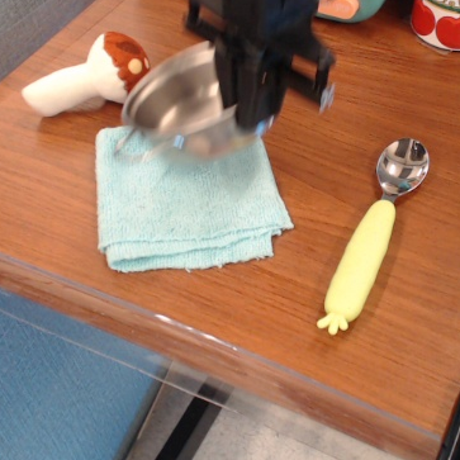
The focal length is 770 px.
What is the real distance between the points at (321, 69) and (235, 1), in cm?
5.4
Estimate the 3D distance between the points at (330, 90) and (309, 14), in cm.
4.5
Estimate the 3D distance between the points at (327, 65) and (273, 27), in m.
0.04
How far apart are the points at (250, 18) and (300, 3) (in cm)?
3.0
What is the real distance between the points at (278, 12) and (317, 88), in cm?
4.2
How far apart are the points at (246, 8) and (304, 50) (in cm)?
3.5
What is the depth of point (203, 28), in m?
0.42
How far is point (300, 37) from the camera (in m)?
0.39
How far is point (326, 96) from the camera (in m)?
0.39
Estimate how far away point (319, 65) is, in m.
0.37
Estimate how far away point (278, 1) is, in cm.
37.7
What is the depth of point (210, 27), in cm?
41.9
